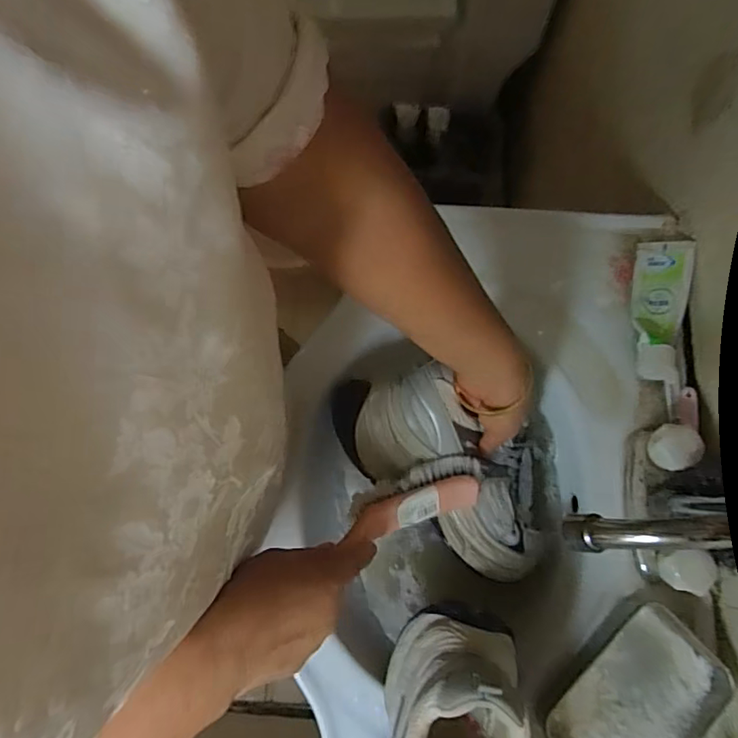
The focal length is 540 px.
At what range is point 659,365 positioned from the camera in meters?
0.521

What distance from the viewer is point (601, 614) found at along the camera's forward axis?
488 mm

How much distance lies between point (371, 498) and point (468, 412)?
0.115 metres

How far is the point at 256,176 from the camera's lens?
0.226 metres

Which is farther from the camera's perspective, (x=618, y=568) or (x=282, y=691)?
(x=282, y=691)

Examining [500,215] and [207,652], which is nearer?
[207,652]

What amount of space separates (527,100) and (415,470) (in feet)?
2.926

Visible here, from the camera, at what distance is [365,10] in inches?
37.68

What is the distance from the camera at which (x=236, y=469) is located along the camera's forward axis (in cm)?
24.0

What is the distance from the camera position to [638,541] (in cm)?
30.0

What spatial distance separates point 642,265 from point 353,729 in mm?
516

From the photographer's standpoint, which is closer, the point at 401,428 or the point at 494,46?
the point at 401,428

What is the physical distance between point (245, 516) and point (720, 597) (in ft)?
1.426

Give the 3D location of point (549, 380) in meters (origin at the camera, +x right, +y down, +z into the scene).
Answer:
(0.185, 0.011, 0.551)

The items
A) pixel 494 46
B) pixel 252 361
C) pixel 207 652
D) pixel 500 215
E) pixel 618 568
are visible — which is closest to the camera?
pixel 252 361

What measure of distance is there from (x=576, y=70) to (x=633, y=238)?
53.8 centimetres

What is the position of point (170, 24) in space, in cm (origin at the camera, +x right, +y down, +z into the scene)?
(-4.8, -8.3, 12.9)

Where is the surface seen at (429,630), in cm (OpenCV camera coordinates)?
(5.0, 21.3, 43.8)

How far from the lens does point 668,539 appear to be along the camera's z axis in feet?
0.959

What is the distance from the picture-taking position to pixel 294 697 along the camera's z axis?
1123mm

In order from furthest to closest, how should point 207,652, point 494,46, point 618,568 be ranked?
point 494,46 → point 618,568 → point 207,652

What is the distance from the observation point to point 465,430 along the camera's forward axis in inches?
18.84

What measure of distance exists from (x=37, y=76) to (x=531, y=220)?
1.651 ft
